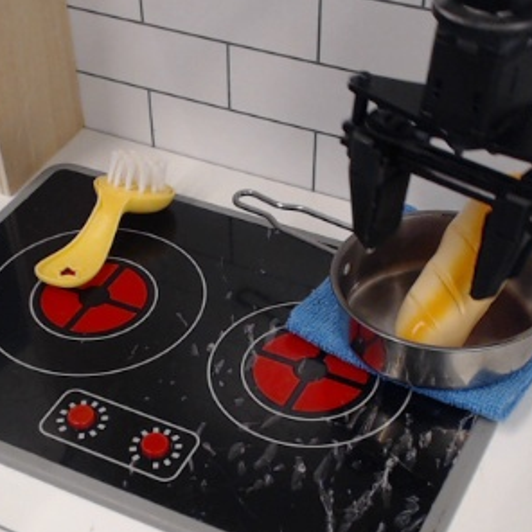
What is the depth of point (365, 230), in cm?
46.2
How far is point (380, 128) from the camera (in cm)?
43.8
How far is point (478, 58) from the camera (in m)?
0.390
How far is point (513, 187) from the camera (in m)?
0.417
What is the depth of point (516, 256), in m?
0.422
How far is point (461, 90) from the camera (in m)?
0.401
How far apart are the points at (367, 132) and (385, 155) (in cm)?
1.2
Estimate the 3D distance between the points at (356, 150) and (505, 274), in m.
0.078
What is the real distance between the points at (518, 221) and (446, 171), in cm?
3.8
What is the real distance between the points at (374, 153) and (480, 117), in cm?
4.9
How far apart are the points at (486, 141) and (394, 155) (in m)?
0.046
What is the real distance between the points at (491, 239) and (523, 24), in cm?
8.2
